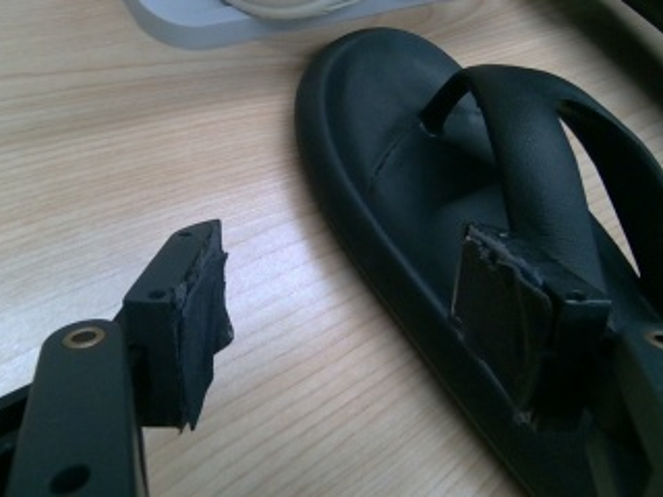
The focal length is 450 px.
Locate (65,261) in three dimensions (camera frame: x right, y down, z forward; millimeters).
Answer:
(-86, 4, 139)

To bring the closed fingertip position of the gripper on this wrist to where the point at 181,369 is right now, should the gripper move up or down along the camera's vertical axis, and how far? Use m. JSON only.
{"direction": "down", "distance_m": 0.018}

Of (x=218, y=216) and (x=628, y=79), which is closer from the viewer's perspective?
(x=218, y=216)

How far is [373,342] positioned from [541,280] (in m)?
0.10

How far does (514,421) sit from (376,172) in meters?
0.10

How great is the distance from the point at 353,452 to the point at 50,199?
133mm

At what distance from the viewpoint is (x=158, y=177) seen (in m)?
0.16

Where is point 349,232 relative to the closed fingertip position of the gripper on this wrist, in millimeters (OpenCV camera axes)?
(5, -8, 56)

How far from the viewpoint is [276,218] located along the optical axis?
0.18 metres

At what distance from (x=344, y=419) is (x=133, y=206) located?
10.5 cm

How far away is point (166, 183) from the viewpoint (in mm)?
164

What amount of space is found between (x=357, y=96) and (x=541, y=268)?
13.2cm

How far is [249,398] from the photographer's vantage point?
144 mm

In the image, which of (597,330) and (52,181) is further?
(52,181)

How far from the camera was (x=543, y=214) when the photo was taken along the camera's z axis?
152mm

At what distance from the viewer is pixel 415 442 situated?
0.525ft

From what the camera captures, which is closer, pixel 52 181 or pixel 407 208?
pixel 52 181

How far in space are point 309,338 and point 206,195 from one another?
6.6 cm

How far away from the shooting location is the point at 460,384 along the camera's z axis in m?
0.16

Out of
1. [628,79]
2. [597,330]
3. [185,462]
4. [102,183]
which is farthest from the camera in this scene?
[628,79]

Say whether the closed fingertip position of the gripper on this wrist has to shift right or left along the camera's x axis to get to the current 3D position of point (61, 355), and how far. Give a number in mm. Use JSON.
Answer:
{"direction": "left", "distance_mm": 40}

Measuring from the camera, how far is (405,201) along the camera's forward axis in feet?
0.60

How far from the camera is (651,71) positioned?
347 mm

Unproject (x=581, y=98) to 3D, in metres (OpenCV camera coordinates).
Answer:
(0.094, -0.057, 0.177)

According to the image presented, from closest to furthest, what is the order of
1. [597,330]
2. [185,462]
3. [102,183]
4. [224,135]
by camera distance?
[597,330], [185,462], [102,183], [224,135]

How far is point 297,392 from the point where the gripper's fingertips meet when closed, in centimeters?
6.2

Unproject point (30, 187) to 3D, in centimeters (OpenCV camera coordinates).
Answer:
(-10.2, -2.1, 14.4)
